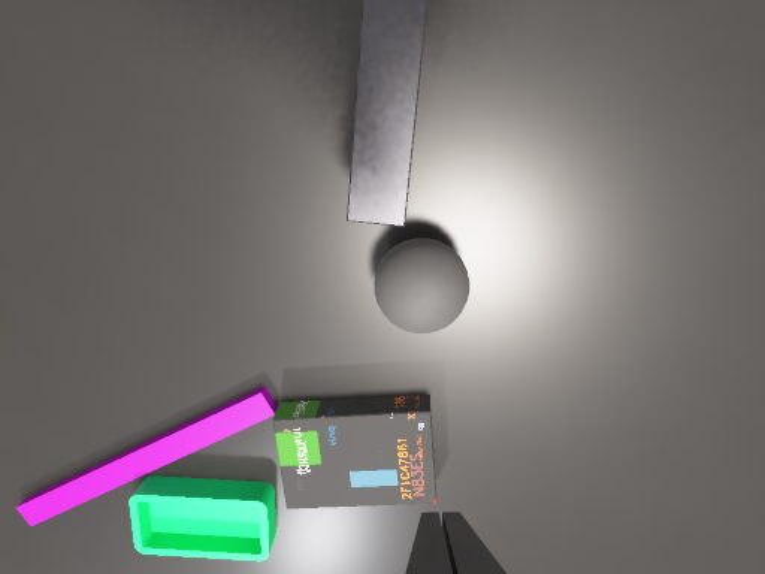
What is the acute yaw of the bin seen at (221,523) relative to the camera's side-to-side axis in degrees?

1

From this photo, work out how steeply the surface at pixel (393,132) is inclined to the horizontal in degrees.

0

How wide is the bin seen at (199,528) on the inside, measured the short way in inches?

1.6

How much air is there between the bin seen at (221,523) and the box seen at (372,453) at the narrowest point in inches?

0.6

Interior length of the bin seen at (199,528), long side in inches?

3.4

